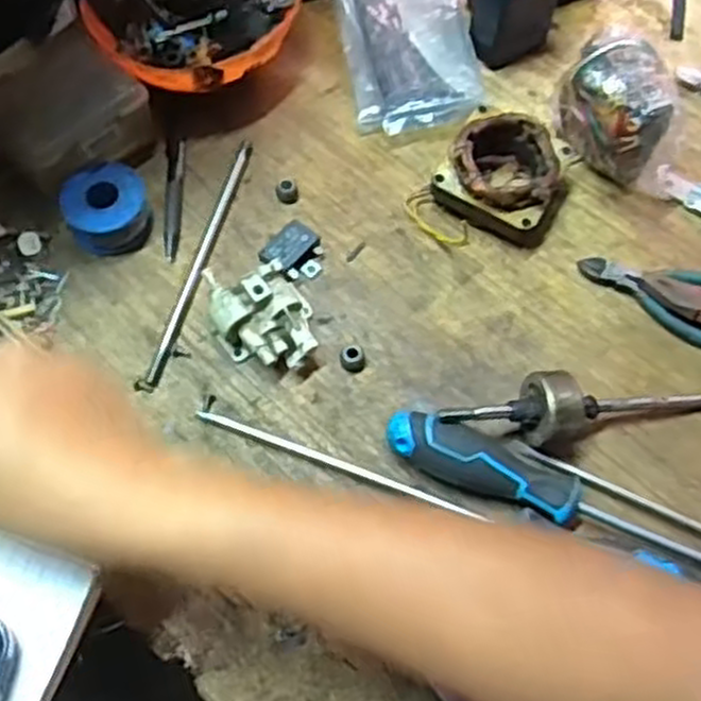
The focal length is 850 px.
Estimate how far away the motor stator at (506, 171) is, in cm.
56.9
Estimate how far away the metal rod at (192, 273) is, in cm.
55.9
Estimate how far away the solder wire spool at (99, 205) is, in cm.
56.3
